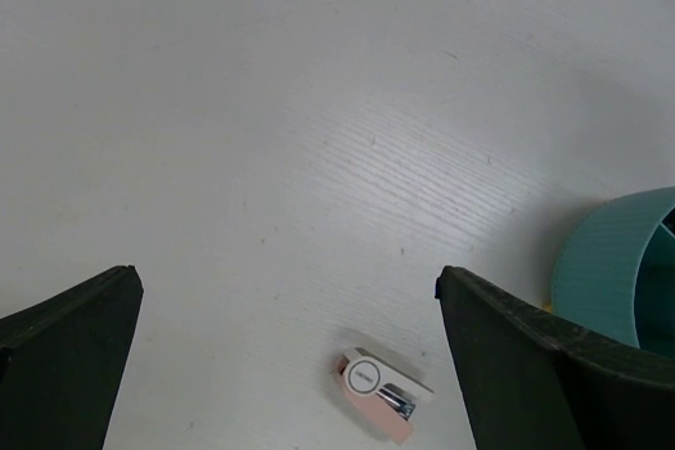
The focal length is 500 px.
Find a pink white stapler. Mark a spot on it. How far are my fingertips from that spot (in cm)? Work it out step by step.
Where the fingertips would meet: pixel (288, 278), depth ~ 14.9 cm
Pink white stapler: pixel (383, 392), depth ~ 32.4 cm
Forward = object depth - fingertip depth = 32.4 - 14.9 = 17.5 cm
Right of the fingertips ~ 5.4 cm
Down from the fingertips ~ 9.3 cm
Total distance = sqrt(forward**2 + right**2 + down**2) = sqrt(17.5**2 + 5.4**2 + 9.3**2) = 20.5 cm
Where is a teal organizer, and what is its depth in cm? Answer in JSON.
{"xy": [634, 274], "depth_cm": 28.1}
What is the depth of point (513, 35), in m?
0.37
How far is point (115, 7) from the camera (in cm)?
32.9
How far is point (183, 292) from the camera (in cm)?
32.7
